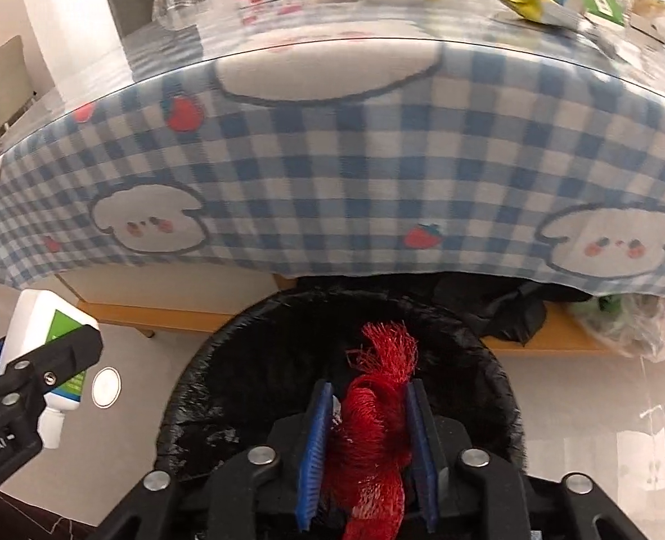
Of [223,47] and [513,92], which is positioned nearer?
[513,92]

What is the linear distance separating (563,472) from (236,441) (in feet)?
1.484

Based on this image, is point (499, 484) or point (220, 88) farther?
point (220, 88)

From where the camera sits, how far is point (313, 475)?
2.85 inches

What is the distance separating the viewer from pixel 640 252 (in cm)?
17.1

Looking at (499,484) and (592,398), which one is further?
(592,398)

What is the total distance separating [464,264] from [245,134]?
0.537 ft

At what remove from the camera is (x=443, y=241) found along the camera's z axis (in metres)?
0.211

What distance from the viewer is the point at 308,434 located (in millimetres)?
83

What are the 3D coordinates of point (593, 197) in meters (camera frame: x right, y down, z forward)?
(0.144, -0.046, 0.152)

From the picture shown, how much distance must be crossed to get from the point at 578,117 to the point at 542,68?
1.19 inches

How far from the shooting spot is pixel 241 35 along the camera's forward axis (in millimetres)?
169

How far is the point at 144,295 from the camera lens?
1.337ft

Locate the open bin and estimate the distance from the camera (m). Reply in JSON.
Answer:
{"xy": [229, 345], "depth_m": 0.285}

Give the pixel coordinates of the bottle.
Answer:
(40,333)

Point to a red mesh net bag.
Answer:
[372,445]

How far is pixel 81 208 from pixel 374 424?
271 mm

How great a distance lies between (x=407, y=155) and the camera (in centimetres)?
16.3

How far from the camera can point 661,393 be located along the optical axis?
37.8 cm

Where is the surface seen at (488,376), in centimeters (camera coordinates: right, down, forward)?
(11.4, 7.7, 22.8)
